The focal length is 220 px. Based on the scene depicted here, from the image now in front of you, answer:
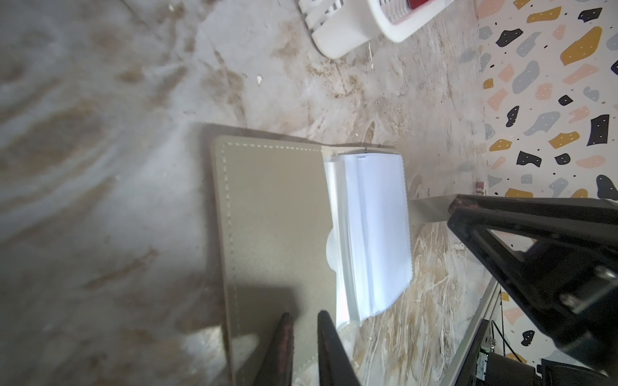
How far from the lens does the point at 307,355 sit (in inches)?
3.98

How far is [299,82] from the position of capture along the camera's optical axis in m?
0.110

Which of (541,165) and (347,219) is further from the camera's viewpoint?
(541,165)

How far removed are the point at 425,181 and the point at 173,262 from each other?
0.770 ft

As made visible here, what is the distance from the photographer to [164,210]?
7.0 cm

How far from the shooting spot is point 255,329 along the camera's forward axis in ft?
0.264

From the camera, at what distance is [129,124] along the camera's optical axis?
0.064 m

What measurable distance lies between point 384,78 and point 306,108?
9.9cm

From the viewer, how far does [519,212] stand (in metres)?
0.141

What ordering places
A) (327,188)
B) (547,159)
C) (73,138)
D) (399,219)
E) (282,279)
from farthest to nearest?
(547,159) > (399,219) > (327,188) > (282,279) > (73,138)

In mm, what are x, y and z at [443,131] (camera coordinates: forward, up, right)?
(275, 83, 176)

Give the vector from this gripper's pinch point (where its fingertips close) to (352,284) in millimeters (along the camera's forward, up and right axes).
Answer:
(30, 5, 27)

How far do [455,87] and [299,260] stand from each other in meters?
0.374

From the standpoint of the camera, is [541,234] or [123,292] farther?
[541,234]

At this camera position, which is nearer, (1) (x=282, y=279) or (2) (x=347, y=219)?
(1) (x=282, y=279)

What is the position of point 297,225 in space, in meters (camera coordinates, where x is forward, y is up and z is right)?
(0.095, -0.010, -0.003)

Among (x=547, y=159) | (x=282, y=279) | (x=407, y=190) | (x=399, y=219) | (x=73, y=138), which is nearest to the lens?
(x=73, y=138)

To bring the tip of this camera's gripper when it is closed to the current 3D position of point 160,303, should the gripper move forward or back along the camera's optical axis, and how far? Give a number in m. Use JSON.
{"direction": "back", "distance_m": 0.027}

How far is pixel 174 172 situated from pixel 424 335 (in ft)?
0.818

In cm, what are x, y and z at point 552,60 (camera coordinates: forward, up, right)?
(45.1, 27.5, 51.3)

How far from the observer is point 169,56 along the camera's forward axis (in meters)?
0.072

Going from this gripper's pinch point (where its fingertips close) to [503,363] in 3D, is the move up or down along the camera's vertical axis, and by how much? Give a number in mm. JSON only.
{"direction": "down", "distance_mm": 165}

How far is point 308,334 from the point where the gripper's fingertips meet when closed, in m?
0.009

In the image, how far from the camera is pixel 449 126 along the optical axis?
0.295m

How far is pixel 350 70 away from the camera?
141 mm

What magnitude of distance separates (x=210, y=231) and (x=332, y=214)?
2.45 inches

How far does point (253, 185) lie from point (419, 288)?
201 millimetres
